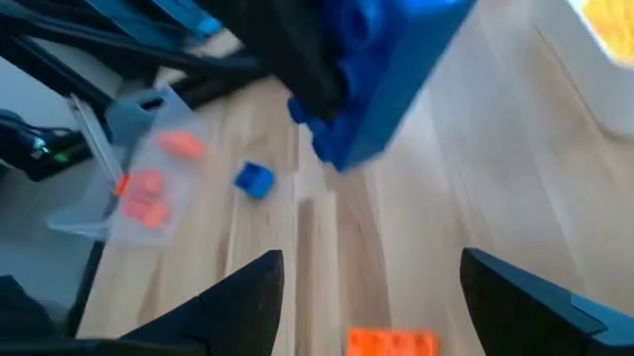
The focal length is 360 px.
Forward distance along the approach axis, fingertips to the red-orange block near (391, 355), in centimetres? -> 10.2
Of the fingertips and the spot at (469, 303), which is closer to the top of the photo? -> The fingertips
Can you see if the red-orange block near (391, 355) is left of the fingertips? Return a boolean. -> False
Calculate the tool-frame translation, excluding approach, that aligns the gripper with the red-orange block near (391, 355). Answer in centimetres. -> right 2.4, then down 13.3
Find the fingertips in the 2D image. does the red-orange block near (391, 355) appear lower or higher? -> Lower
